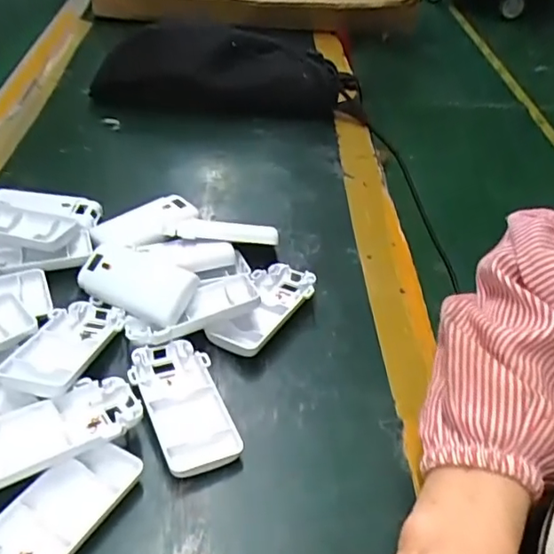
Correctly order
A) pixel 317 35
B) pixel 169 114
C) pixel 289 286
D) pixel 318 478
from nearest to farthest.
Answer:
1. pixel 318 478
2. pixel 289 286
3. pixel 169 114
4. pixel 317 35

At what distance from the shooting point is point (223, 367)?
1.287 feet

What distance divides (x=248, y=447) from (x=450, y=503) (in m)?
0.123

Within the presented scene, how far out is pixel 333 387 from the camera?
1.261 ft

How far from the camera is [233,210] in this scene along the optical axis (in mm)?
526

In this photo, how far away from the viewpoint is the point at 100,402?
0.345 metres

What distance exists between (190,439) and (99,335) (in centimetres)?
10.2

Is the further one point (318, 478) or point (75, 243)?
point (75, 243)

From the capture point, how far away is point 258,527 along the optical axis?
12.18 inches

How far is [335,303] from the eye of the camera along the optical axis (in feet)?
1.467

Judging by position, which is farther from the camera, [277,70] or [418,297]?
[277,70]

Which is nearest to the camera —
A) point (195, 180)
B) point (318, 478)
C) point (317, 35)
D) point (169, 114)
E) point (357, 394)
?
point (318, 478)

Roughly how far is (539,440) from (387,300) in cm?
19.4

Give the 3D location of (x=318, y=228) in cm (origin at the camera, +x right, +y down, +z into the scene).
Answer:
(3.8, -4.4, 51.7)

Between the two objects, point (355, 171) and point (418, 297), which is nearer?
point (418, 297)

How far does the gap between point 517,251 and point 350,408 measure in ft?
0.470

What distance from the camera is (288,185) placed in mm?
577

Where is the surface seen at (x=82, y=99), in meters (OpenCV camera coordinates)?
(-0.235, -0.214, 0.687)

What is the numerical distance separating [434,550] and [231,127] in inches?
19.86

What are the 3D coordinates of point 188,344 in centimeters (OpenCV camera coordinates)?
(-6.0, 4.6, 38.6)

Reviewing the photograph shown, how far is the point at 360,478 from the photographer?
1.108ft

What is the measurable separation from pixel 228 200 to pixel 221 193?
2.6 cm

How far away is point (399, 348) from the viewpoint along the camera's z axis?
0.428m
